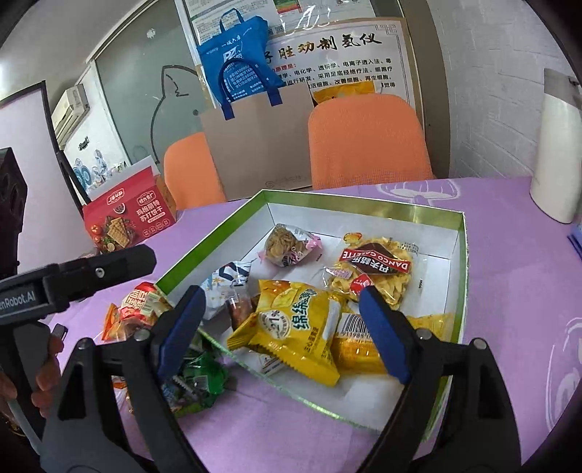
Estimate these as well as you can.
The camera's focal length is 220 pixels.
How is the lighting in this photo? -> The scene is brightly and evenly lit.
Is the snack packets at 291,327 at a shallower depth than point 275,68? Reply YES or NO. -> YES
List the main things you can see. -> Gripper, open box, snack packets, table, orange chairs, bags, whiteboard
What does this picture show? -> A black two-fingered gripper reaches over a purple table towards an open green-rimmed box with snack packets in it, with orange chairs and a whiteboard behind.
